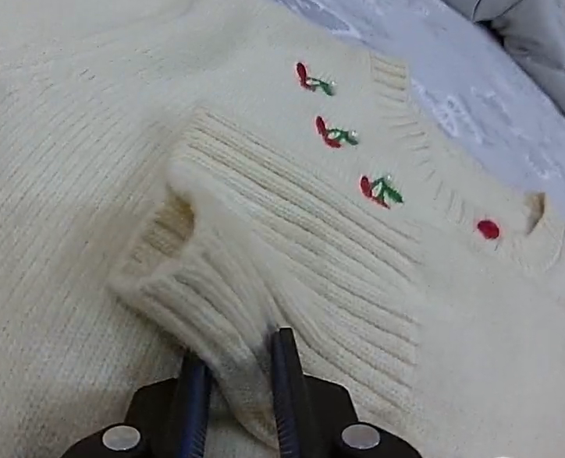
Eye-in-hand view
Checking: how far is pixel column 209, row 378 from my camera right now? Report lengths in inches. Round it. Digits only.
4

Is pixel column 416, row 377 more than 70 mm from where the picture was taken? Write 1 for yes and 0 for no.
1

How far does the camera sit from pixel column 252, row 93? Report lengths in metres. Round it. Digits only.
0.20

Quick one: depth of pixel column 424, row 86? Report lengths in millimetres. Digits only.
346

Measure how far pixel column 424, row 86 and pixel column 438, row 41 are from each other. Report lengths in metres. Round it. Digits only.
0.18

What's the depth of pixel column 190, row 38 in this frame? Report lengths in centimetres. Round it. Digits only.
19

